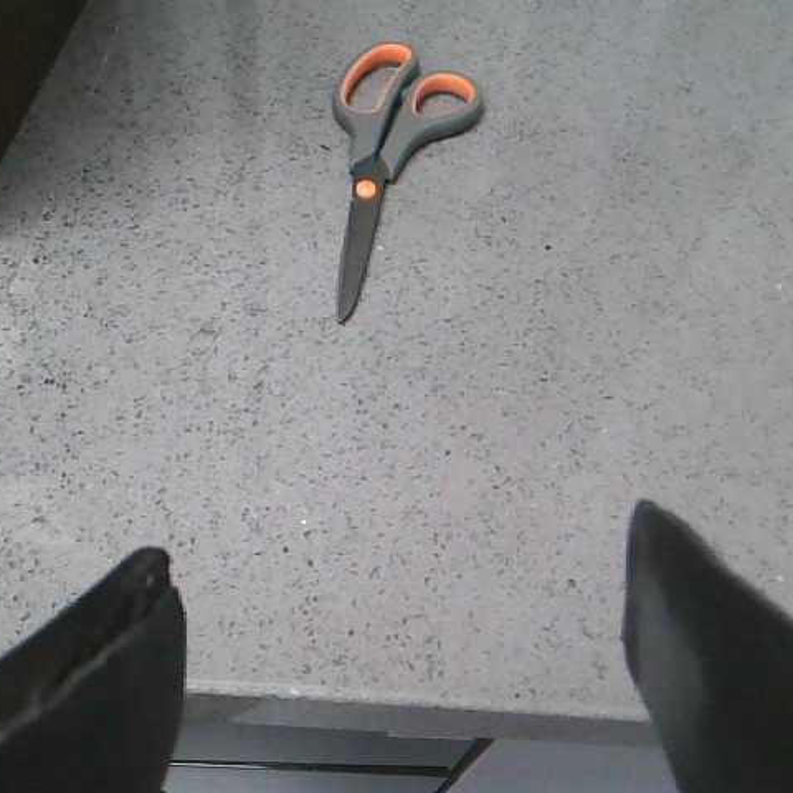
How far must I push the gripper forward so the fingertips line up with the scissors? 13.8 inches.
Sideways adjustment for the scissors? It's 0.3 inches to the left.
